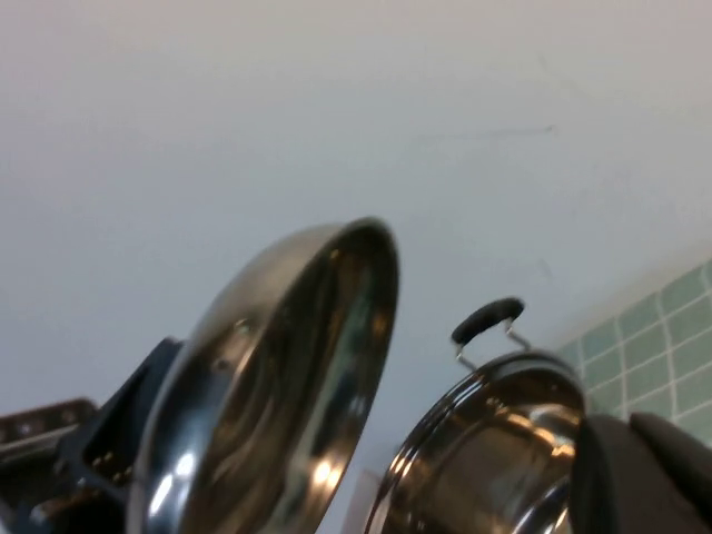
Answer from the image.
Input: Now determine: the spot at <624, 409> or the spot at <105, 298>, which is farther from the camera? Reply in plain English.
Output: It's the spot at <105, 298>.
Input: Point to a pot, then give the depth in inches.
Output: <490, 445>, 23 inches
